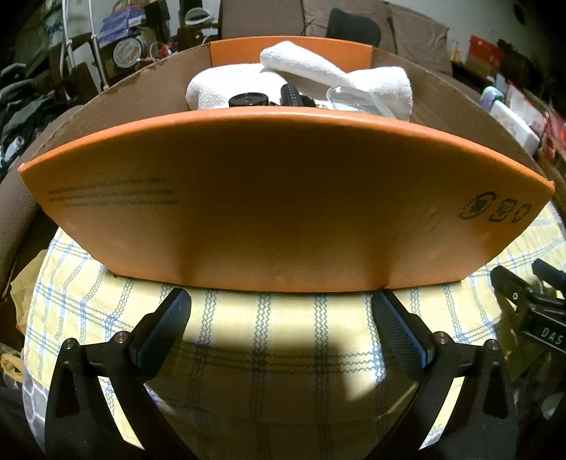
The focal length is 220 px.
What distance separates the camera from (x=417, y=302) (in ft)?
0.331

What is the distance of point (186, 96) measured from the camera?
0.181m

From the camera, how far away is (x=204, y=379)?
8.2 centimetres

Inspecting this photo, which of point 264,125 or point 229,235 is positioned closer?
point 264,125

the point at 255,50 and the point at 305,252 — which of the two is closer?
the point at 305,252

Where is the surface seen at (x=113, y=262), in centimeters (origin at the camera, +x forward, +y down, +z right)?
(9.6, 1.9, -9.6)

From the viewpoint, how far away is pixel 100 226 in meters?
0.069

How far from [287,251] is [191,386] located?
0.083 meters

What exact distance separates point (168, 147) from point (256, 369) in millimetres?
96

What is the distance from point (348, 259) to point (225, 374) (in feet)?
0.254

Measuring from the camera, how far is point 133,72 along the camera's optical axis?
0.874 metres

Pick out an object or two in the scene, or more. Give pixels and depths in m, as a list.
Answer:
- yellow checked tablecloth (283, 326): 0.099 m
- orange cardboard box (283, 198): 0.055 m
- round black lid (248, 100): 0.123 m

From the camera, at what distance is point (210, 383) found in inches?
3.18

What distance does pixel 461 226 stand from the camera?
0.060 meters

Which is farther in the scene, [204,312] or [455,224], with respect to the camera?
[204,312]

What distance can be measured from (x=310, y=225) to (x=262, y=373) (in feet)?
0.241

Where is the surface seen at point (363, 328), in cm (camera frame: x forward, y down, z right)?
(9.7, 5.1, 4.2)

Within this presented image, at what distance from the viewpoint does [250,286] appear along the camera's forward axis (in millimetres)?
101
